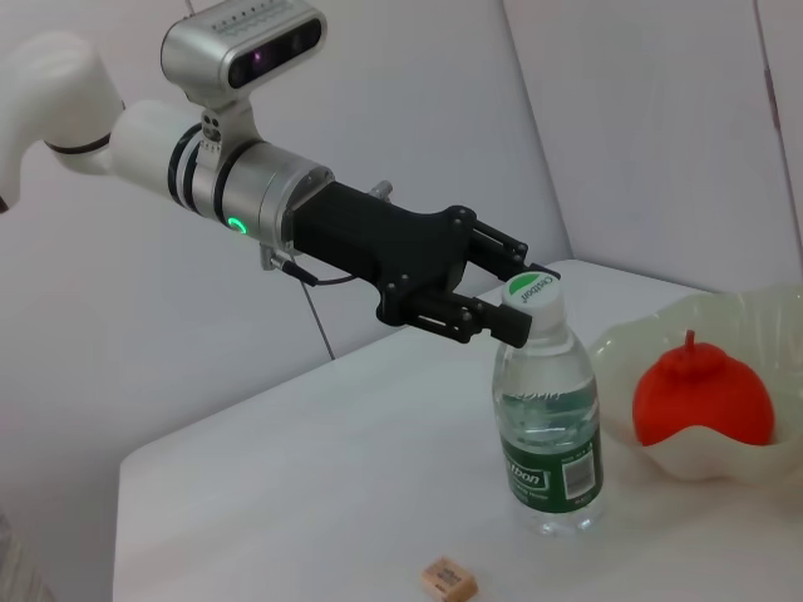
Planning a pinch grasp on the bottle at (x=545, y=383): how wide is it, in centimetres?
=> Best guess: 6.2 cm.
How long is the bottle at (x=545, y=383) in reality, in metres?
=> Roughly 0.171 m.
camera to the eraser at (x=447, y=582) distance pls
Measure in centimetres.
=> 45.3 cm.
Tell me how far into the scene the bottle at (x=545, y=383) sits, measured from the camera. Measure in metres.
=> About 0.449 m from the camera.
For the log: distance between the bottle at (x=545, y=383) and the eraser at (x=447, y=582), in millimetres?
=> About 132 mm.
